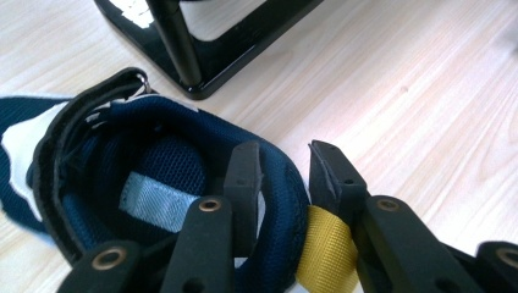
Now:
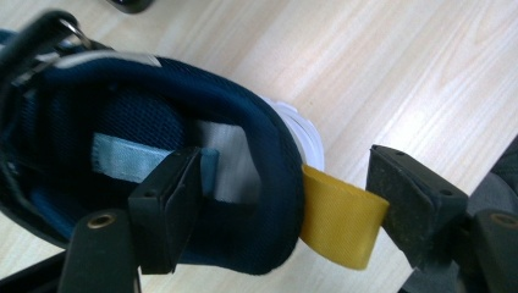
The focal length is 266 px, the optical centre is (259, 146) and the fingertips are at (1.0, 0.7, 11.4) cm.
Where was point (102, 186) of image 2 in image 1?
[122, 224]
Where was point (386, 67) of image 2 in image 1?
[419, 158]
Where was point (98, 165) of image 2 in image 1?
[124, 202]
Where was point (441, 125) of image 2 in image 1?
[491, 222]
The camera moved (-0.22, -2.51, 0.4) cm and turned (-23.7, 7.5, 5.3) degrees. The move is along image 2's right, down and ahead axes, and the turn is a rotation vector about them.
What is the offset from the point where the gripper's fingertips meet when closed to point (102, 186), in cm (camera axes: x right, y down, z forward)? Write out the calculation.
In image 1: (122, 224)
Lens distortion: small
Without the rotation = (122, 224) rotated by (23.7, -7.5, -5.3) degrees = (85, 128)
Shift in y = 128 - 186 = -58 px
Pixels from centre = 128 - 146 = -18 px
Depth = (focal length · move down - pixels from centre · move ahead) / shift = (266 · (-2.51) - (-18) · 0.4) / (-58) = (-667.66 - (-7.2)) / (-58) = -660.46 / (-58) = 11.4 cm
Right of the camera = (x - centre x) · depth / focal length = (102 - 259) · 11.4 / 266 = -6.7 cm
Down from the camera = (y - centre y) · depth / focal length = (186 - 146) · 11.4 / 266 = 1.7 cm
From the fingertips = (right, down, depth) - fingertips = (-6.7, 1.7, 11.4) - (1.0, 0.7, 11.4) = (-7.7, 1.0, 0.0) cm
Would the fingertips close on that exact spot? no
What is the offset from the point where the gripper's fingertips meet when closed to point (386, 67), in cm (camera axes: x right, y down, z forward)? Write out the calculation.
In image 1: (419, 158)
Lens distortion: small
Without the rotation = (419, 158) rotated by (23.7, -7.5, -5.3) degrees = (380, 32)
Shift in y = 32 - 67 = -35 px
Pixels from centre = 32 - 146 = -114 px
Depth = (focal length · move down - pixels from centre · move ahead) / shift = (266 · (-2.51) - (-114) · 0.4) / (-35) = (-667.66 - (-45.6)) / (-35) = -622.06 / (-35) = 17.8 cm
Right of the camera = (x - centre x) · depth / focal length = (386 - 259) · 17.8 / 266 = 8.5 cm
Down from the camera = (y - centre y) · depth / focal length = (67 - 146) · 17.8 / 266 = -5.3 cm
From the fingertips = (right, down, depth) - fingertips = (8.5, -5.3, 17.8) - (1.0, 0.7, 11.4) = (7.5, -6.0, 6.4) cm
Would the fingertips close on that exact spot? no
